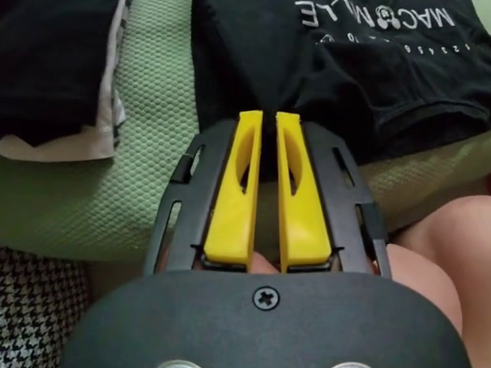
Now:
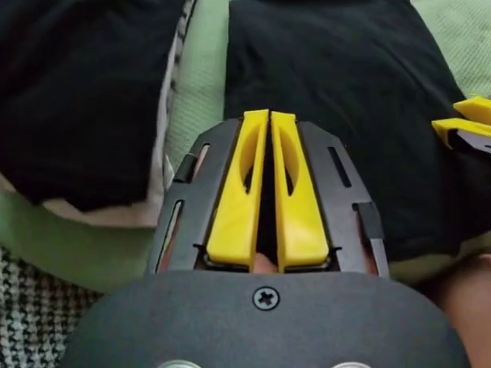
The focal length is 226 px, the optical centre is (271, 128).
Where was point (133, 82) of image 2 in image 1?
[87, 14]
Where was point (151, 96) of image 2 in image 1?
[103, 24]
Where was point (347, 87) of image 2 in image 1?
[288, 20]
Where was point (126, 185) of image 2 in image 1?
[75, 109]
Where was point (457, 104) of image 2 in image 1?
moved
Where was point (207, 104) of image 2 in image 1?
[156, 41]
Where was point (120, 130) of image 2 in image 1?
[72, 55]
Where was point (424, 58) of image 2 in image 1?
[360, 2]
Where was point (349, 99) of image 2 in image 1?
[290, 29]
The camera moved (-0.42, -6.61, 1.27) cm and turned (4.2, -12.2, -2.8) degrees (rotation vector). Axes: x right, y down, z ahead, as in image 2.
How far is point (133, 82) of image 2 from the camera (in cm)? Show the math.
Same point in image 1: (87, 14)
Lens distortion: too large to triangulate
Depth ~ 20.4 cm
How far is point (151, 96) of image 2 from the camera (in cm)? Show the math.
Same point in image 1: (103, 24)
Lens distortion: too large to triangulate
Depth ~ 21.1 cm
